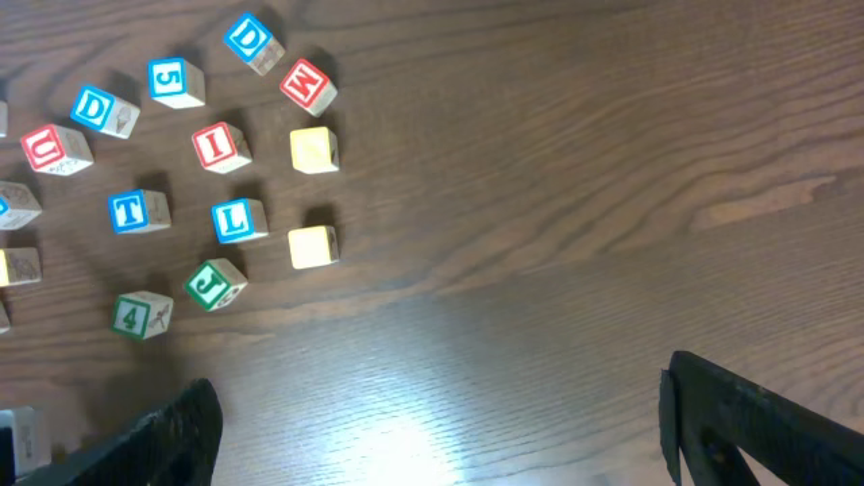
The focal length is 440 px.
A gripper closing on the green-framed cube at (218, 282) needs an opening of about 3.9 cm.
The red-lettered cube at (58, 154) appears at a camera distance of 35.4 cm.
